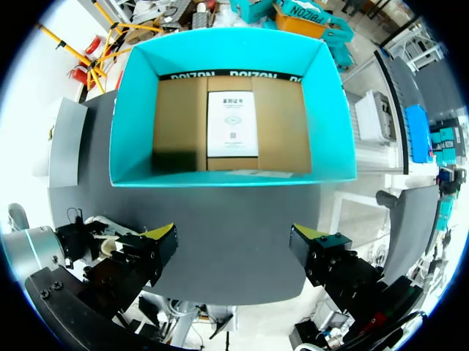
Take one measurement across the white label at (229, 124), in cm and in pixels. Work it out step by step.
True size ≈ 11.2 cm
Opposite edges: (207, 124), (256, 124)
Apparent size = 256 - 207 = 49 px
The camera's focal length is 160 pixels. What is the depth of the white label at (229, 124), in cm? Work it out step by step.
Distance = focal length · true size / apparent size = 160 · 11.2 / 49 = 36.6 cm
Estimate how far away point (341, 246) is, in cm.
6.3
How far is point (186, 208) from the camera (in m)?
0.347
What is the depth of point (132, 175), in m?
0.251
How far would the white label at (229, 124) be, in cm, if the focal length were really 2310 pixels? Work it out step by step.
Distance = focal length · true size / apparent size = 2310 · 11.2 / 49 = 528.0 cm
